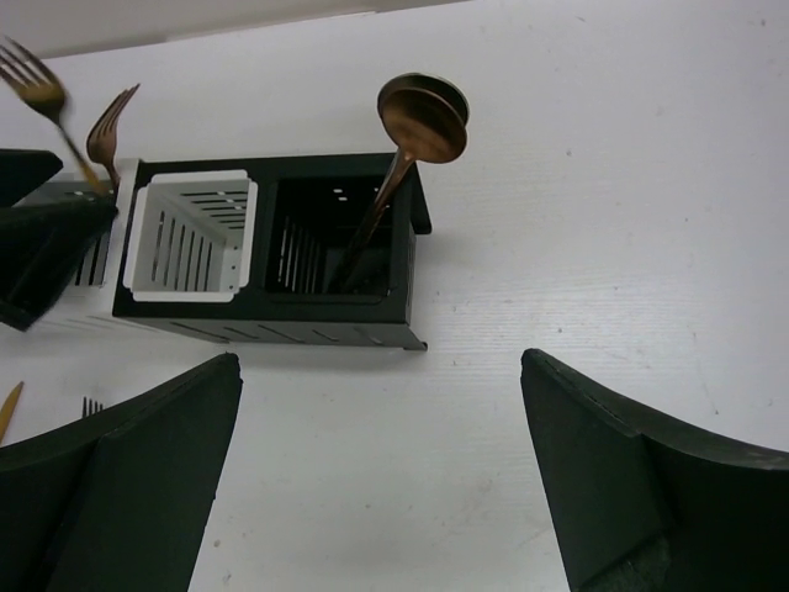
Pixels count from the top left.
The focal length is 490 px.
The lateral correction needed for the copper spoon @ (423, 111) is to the right.
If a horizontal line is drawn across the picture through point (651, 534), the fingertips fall above it.
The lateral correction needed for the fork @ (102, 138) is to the left.
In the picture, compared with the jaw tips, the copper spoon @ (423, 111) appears higher.
